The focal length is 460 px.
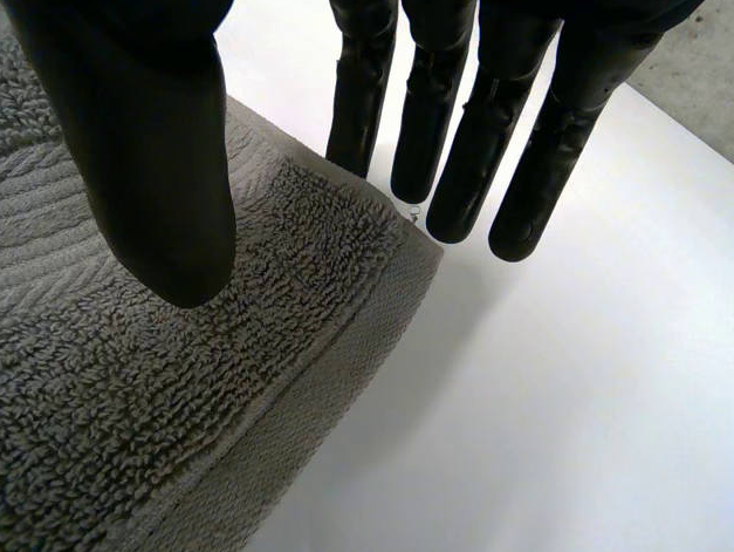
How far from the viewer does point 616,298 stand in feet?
0.928

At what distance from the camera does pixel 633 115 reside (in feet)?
1.431

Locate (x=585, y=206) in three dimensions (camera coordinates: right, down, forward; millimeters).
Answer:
(153, -48, 321)

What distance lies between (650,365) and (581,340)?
0.043 m

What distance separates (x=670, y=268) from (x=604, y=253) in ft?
0.169

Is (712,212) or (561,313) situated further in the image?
(712,212)

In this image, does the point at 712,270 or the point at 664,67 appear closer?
the point at 712,270

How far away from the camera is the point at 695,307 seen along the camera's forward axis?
29.7cm

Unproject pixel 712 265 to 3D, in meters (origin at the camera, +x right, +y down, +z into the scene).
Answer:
(0.248, -0.008, 0.330)

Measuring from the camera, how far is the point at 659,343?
271mm

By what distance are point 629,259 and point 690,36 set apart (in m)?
0.307

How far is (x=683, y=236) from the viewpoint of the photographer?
34.0cm

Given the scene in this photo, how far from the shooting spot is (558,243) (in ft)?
0.967

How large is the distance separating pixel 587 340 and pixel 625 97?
1.055 ft

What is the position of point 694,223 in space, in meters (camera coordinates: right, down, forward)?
(0.254, -0.041, 0.355)

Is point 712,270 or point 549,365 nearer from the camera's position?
point 549,365

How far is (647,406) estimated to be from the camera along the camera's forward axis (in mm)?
245

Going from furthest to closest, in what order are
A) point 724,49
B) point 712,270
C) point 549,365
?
point 724,49, point 712,270, point 549,365

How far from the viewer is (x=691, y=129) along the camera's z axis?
48.0cm

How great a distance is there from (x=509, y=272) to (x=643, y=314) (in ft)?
0.294

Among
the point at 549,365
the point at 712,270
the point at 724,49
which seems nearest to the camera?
the point at 549,365

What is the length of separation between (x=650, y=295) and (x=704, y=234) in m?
0.107

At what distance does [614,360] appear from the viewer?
25.6cm
